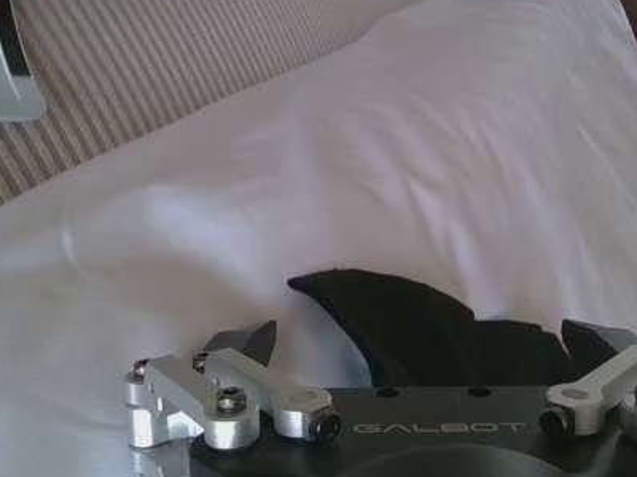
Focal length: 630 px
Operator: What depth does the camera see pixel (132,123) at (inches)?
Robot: Pixel (132,123) sits about 16.4 inches away.
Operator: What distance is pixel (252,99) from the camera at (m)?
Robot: Close to 0.440 metres.
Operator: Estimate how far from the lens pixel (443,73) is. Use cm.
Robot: 44.8 centimetres from the camera.
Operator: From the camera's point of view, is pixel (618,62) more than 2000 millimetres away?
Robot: nope
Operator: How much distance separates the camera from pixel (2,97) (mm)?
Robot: I'd say 335 millimetres.
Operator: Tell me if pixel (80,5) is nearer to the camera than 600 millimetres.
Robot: yep
